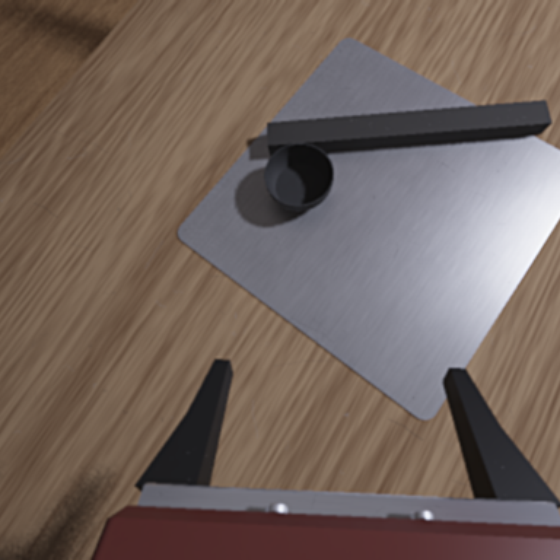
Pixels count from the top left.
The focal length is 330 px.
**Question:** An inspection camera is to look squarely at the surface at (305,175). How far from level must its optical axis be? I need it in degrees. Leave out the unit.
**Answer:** 90

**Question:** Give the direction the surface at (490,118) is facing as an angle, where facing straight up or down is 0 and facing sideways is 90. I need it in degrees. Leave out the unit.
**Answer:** 0

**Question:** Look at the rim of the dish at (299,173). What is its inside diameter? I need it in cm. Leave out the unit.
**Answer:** 6.1

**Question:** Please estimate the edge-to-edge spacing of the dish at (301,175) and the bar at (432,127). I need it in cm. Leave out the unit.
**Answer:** 0.7

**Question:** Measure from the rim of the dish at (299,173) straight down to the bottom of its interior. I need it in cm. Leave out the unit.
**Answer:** 2.2

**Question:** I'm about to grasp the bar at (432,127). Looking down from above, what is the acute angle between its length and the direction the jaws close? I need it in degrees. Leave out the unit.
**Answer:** 5

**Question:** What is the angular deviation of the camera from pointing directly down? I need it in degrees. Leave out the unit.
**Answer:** 15

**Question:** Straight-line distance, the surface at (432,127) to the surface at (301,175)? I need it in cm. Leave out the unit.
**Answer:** 13.2

